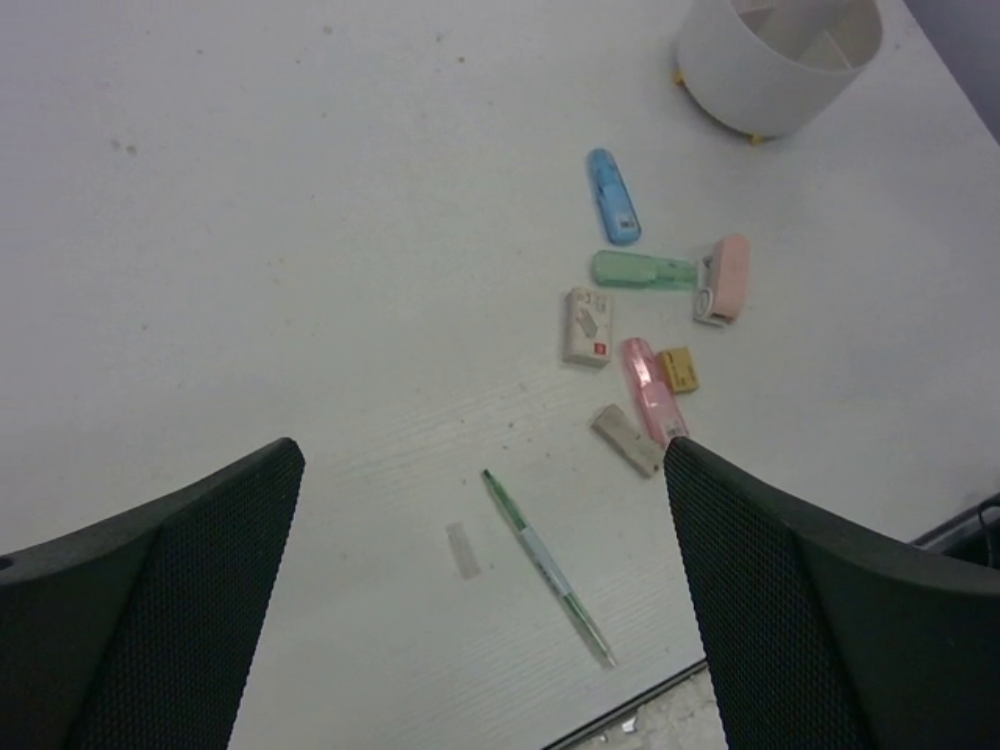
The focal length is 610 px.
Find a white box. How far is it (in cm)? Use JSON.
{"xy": [588, 308], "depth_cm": 43.6}
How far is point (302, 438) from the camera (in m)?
0.380
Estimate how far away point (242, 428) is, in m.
0.373
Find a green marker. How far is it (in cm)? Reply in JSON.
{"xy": [533, 546], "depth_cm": 38.5}
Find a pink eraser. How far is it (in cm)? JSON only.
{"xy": [721, 297], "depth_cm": 44.9}
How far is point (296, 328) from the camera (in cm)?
40.0
